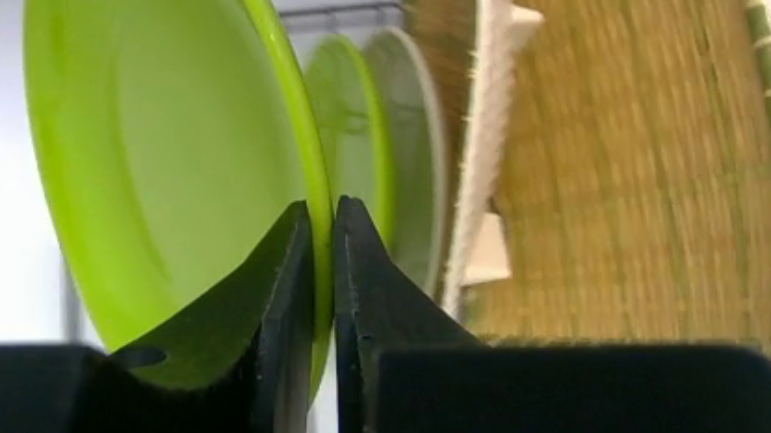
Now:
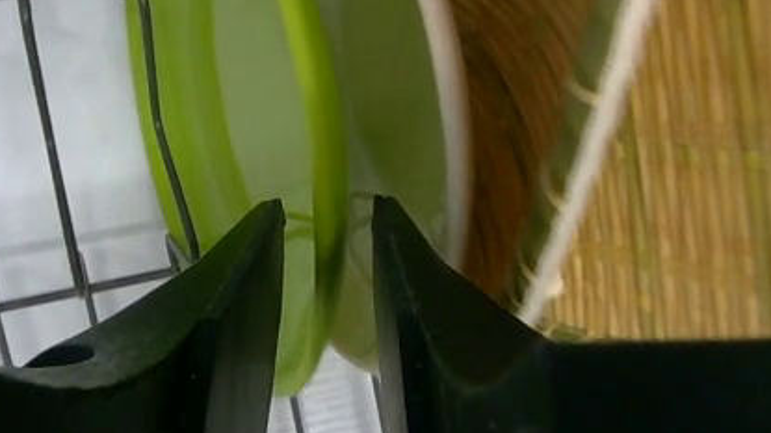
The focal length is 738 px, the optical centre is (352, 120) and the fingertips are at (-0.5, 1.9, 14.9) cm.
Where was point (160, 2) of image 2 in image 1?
[323, 145]
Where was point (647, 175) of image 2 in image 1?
[549, 234]
